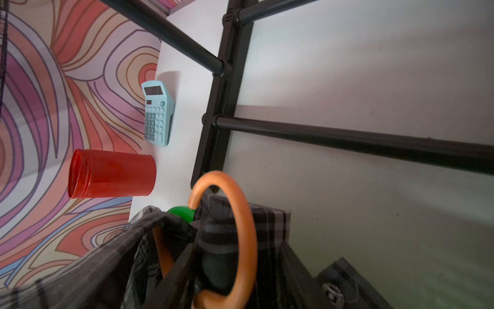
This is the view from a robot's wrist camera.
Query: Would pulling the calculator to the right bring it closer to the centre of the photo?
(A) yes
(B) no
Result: (A) yes
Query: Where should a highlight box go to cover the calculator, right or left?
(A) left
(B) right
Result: (A) left
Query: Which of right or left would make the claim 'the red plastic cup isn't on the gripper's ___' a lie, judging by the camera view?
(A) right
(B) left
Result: (B) left
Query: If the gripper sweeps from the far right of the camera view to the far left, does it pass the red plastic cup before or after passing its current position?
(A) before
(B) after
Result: (B) after
